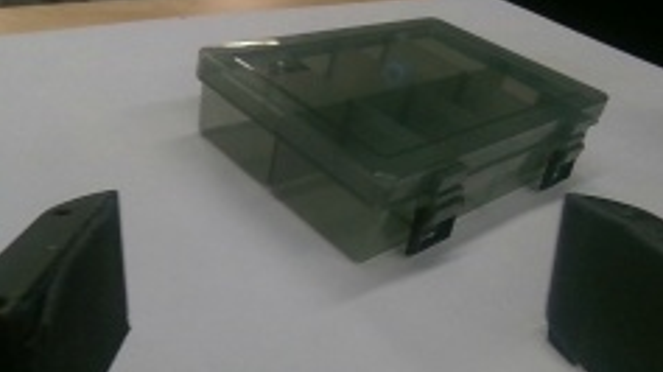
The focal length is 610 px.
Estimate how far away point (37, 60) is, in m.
0.374
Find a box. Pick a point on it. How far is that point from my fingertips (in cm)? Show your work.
Where the fingertips would meet: at (332, 255), depth: about 11.2 cm
Box: at (443, 118), depth: about 31.3 cm
Ahead = object depth - fingertip depth = 31.3 - 11.2 = 20.1 cm
Right of the fingertips: about 7.7 cm
Down from the fingertips: about -5.9 cm
Distance = sqrt(ahead^2 + right^2 + down^2) = sqrt(20.1^2 + 7.7^2 + (-5.9)^2) = 22.3 cm
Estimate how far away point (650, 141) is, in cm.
42.1
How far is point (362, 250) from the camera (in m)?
0.261
